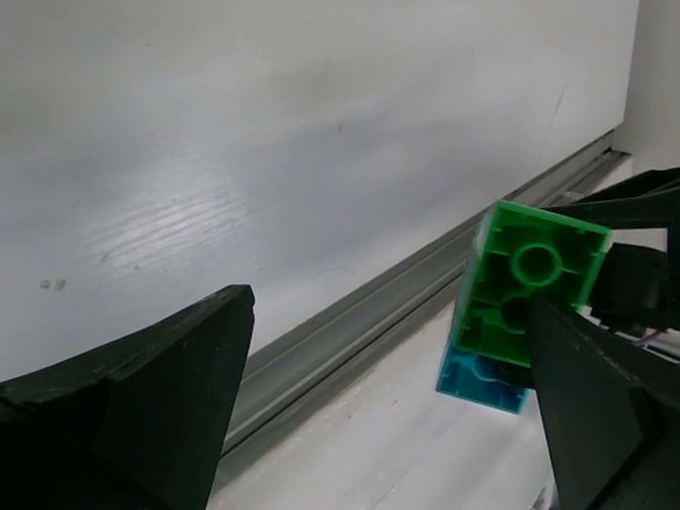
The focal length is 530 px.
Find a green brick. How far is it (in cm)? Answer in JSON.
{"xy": [533, 250], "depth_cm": 15.0}
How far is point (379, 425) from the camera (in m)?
0.41
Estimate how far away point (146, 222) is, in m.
0.23
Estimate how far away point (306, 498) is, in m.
0.36
